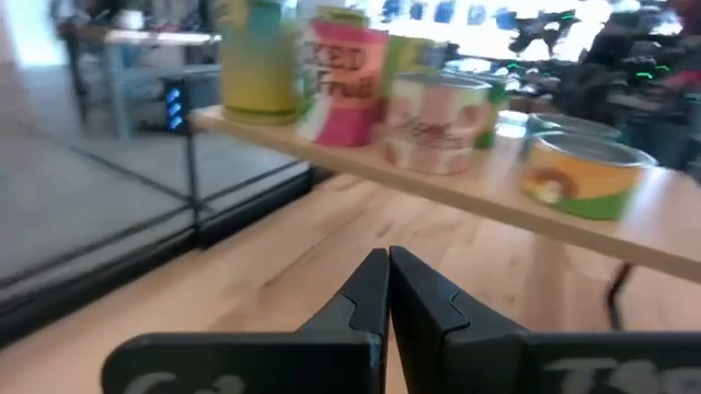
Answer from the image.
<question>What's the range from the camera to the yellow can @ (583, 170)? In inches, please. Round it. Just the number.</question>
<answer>8</answer>
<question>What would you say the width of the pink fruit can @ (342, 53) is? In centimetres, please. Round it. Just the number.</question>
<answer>6</answer>
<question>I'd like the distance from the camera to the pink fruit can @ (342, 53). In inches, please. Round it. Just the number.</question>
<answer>9</answer>
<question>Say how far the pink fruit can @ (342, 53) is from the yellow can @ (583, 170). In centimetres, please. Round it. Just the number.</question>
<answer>17</answer>
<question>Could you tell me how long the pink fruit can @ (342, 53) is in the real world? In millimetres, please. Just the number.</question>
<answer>83</answer>
